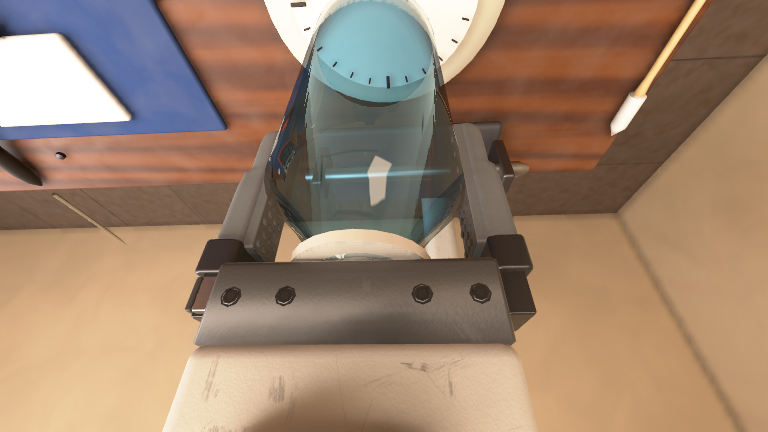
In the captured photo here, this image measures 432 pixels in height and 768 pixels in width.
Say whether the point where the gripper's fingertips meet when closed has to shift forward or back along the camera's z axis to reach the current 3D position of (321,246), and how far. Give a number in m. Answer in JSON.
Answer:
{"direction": "back", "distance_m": 0.057}

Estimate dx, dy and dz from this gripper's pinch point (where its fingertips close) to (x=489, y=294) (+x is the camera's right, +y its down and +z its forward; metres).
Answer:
(0.029, 0.049, -0.061)

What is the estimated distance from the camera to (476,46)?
0.26 meters

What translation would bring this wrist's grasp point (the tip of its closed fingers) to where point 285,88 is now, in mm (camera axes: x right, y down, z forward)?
(-100, -105, 190)

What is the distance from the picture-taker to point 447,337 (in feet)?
0.20

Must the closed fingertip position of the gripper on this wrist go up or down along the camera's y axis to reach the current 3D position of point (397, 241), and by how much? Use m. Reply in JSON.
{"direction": "down", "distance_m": 0.037}

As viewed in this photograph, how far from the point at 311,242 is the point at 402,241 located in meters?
0.02

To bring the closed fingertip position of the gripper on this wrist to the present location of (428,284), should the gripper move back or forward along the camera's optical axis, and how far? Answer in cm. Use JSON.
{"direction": "back", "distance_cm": 5.9}

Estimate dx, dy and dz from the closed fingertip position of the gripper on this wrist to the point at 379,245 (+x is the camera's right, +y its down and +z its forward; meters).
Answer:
(0.004, 0.038, -0.057)

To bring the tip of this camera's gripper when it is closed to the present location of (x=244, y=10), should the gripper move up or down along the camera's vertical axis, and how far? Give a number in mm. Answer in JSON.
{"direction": "up", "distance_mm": 148}

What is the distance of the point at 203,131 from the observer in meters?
0.36

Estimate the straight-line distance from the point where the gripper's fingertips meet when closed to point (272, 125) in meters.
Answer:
0.27

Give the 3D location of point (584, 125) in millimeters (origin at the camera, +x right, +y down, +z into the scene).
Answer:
(238, -107, 350)

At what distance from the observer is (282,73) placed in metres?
0.30

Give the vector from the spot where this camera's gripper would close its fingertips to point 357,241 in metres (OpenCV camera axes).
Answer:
(-0.001, 0.037, -0.059)

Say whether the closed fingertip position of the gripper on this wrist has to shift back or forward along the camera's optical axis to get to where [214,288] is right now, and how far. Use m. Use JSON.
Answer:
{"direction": "back", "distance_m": 0.056}

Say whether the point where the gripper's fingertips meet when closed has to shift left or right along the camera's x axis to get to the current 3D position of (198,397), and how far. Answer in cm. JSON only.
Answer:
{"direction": "left", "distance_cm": 3.0}

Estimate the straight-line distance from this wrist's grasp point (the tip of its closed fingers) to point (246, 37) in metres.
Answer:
0.24
